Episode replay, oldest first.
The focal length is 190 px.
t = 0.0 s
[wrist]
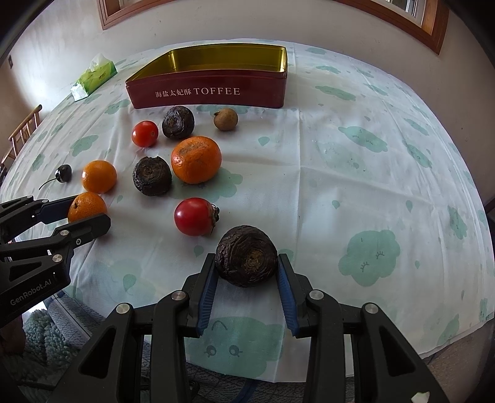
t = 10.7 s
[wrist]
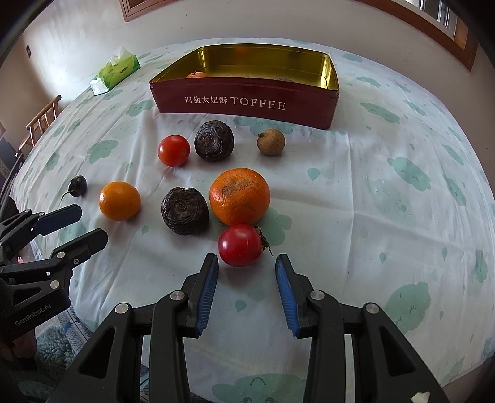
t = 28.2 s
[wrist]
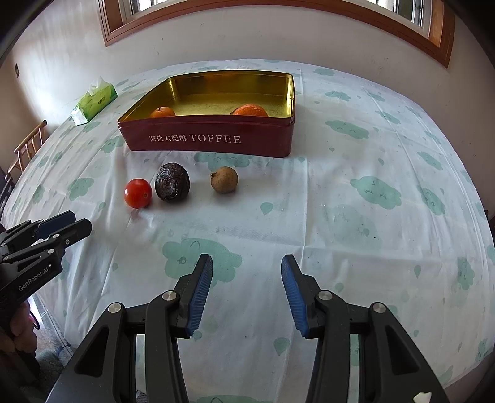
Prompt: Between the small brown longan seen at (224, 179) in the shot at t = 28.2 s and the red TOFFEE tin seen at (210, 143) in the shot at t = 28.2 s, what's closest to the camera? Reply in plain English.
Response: Of the red TOFFEE tin seen at (210, 143) in the shot at t = 28.2 s and the small brown longan seen at (224, 179) in the shot at t = 28.2 s, the one nearer the lens is the small brown longan.

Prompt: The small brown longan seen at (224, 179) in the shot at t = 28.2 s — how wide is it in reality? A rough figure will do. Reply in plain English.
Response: The real-world width of the small brown longan seen at (224, 179) in the shot at t = 28.2 s is close to 26 millimetres.

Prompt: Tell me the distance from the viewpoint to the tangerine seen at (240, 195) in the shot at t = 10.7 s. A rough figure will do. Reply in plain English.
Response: The depth at the tangerine seen at (240, 195) in the shot at t = 10.7 s is 119 millimetres.

